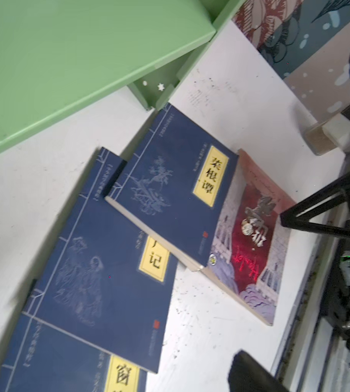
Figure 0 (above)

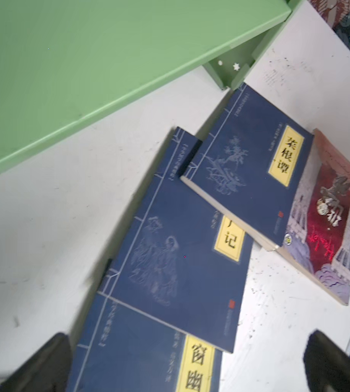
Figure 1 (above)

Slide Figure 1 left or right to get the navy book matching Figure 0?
Left
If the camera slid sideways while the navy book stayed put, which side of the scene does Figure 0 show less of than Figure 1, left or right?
Left
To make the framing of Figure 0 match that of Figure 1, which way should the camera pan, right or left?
Left
